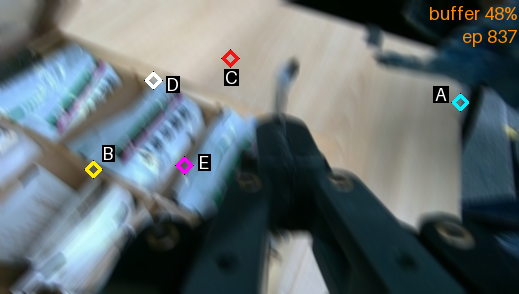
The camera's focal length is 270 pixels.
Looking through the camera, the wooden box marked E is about 6 inches away.
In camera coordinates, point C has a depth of 13 inches.
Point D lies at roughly 7 inches from the camera.
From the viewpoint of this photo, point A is 12 inches away.
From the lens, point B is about 6 inches away.
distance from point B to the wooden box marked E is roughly 2 inches
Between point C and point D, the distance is 6 inches.
